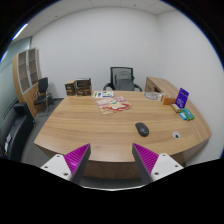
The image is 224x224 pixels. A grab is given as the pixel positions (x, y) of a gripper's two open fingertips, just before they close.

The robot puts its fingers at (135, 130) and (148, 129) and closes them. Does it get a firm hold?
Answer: Yes

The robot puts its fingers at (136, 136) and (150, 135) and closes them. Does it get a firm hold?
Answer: No

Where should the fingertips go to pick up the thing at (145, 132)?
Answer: [[137, 133], [149, 132]]

